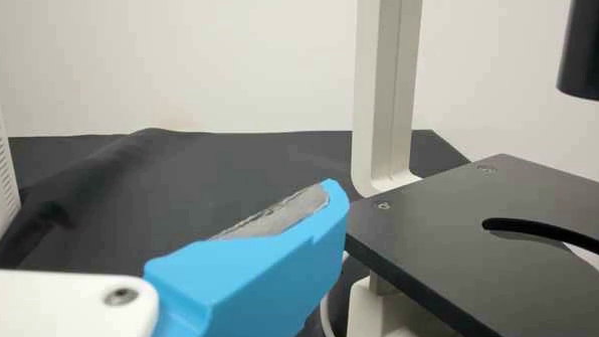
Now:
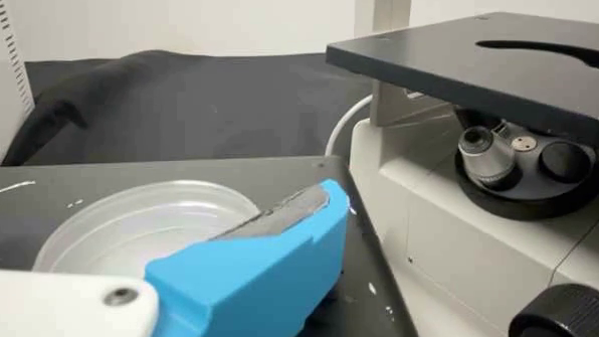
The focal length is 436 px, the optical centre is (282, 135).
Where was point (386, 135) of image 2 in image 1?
[386, 305]
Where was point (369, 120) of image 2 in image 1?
[368, 285]
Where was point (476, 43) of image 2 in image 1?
[483, 224]
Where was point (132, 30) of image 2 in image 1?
[130, 107]
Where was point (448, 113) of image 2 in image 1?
hidden
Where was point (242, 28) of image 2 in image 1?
[241, 106]
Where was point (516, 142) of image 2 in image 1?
out of view
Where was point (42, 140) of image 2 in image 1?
[24, 249]
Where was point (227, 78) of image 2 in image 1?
[224, 163]
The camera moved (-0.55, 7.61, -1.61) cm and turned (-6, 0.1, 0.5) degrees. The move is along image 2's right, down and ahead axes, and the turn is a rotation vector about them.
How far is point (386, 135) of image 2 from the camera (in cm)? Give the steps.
Same point in image 1: (386, 305)
Lens distortion: small
Corrected for the turn = (386, 305) rotated by (6, -0.1, -0.5) degrees = (383, 253)
Shift in y = 253 - 135 = 118 px
Pixels from centre = 253 - 135 = 118 px
Depth = (focal length · move down - pixels from centre · move ahead) / shift = (436 · 7.61 - 118 · (-1.61)) / 118 = (3317.96 - (-189.98)) / 118 = 3507.94 / 118 = 29.7 cm
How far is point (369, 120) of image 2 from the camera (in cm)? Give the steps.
Same point in image 1: (368, 285)
Lens distortion: small
Corrected for the turn = (368, 285) rotated by (6, -0.1, -0.5) degrees = (366, 235)
Shift in y = 235 - 120 = 115 px
Pixels from centre = 235 - 135 = 100 px
Depth = (focal length · move down - pixels from centre · move ahead) / shift = (436 · 7.61 - 100 · (-1.61)) / 115 = (3317.96 - (-161)) / 115 = 3478.96 / 115 = 30.3 cm
